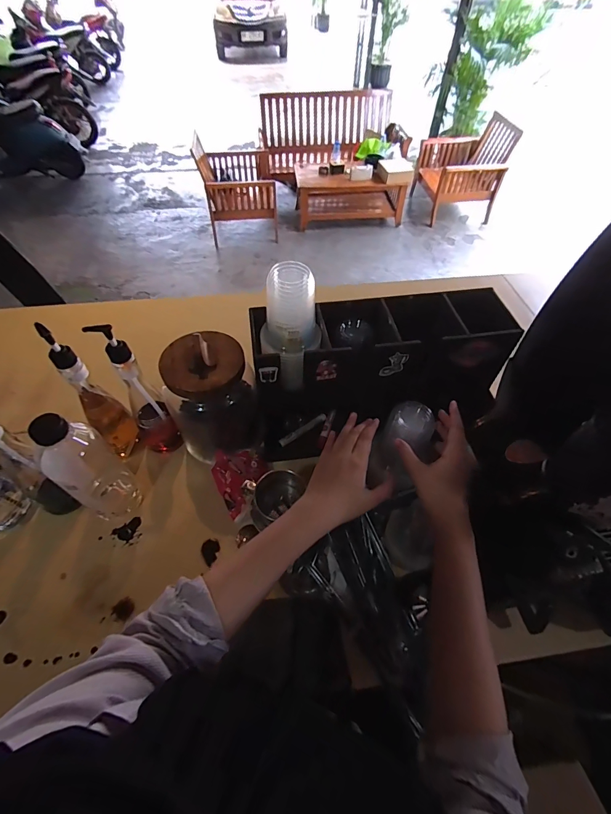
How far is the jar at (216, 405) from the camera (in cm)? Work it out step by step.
Edge pixels: (189, 333), (229, 454)
True size ~ 21.6 cm
Size in the image = sqrt((229 - 189)**2 + (454 - 333)**2) = 127 px
Focal length ~ 370 px
Depth = focal length * true size / size in the image = 370 * 21.6 / 127 = 62.9 cm
